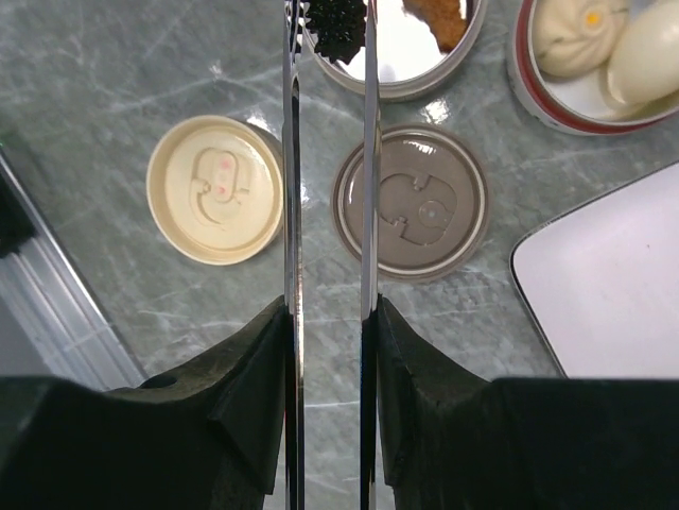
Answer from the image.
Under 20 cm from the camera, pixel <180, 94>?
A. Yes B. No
B
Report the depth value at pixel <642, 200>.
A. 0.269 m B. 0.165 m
A
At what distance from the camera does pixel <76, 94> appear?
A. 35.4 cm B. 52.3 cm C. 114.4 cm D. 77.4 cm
A
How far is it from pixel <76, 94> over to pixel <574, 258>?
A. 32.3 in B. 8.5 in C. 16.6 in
C
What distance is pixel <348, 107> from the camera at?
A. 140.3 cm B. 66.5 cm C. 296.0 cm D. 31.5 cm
D
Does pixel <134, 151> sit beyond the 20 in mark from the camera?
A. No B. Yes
A
